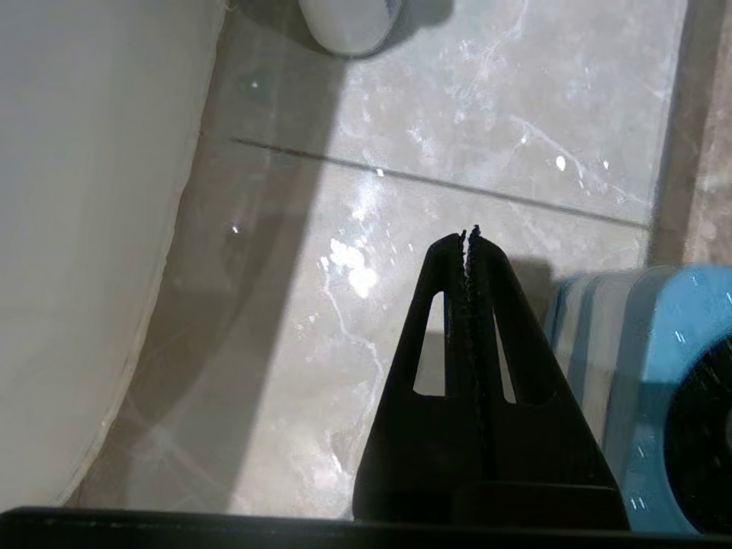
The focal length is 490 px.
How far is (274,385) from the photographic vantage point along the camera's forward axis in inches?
12.56

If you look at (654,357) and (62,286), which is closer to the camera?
(654,357)

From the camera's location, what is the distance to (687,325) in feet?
0.439

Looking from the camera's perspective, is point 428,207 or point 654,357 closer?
point 654,357

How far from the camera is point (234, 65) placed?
35.0 cm

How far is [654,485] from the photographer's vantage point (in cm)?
13.5

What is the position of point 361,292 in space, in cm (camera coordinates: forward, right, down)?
(31.8, -0.2, 1.1)

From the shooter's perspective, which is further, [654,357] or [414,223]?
[414,223]

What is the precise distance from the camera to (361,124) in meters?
0.336

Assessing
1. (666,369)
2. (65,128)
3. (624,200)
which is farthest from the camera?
(624,200)

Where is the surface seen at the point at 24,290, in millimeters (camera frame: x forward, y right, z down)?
(237, -155, 7)

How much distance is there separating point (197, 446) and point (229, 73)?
251 mm

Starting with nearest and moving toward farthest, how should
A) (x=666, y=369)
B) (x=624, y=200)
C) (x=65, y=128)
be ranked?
(x=666, y=369) < (x=65, y=128) < (x=624, y=200)

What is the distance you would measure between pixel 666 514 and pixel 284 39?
35.1 cm

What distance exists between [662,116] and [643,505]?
0.900 feet

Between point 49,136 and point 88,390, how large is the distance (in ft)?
0.494

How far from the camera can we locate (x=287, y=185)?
1.101 ft

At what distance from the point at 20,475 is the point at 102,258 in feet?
0.402

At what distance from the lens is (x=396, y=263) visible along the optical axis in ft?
1.048

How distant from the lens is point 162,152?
0.311 metres

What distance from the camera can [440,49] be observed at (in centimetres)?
33.6

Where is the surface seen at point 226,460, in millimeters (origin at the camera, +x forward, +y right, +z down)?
(321, -88, 119)

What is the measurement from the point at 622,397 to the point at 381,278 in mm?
187
